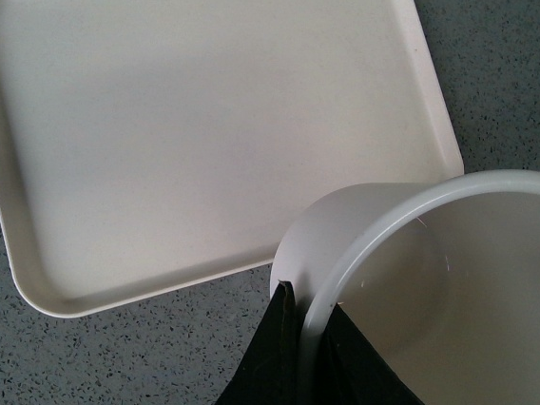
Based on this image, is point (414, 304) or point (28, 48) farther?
point (28, 48)

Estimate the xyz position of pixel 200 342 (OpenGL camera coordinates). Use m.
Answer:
(-0.045, -0.090, -0.239)

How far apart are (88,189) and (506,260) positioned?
23.1cm

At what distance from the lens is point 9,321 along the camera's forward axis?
22.4 centimetres

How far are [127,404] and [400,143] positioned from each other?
0.830 ft

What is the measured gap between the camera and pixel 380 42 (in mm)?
286

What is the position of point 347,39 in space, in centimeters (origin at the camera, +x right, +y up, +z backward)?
(5.7, 11.9, -28.2)

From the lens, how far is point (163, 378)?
0.233 m

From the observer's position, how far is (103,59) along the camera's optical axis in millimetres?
256

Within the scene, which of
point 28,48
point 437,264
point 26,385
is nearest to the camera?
point 437,264

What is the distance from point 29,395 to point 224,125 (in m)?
0.208

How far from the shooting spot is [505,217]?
121mm

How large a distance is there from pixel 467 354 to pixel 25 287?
23.5 centimetres

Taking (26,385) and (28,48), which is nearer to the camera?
(26,385)

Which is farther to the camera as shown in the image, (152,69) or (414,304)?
(152,69)

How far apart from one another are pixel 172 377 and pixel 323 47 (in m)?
0.249

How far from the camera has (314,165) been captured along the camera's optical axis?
0.264 metres

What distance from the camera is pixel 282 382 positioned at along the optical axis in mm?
64

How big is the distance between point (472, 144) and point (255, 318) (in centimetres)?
20.3

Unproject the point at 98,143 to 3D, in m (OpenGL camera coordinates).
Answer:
(-0.113, 0.039, -0.248)

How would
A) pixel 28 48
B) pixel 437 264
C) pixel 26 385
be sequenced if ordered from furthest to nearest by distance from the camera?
pixel 28 48 > pixel 26 385 > pixel 437 264

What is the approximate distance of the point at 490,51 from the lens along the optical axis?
29.9 cm

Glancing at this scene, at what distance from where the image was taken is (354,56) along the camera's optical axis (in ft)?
0.922
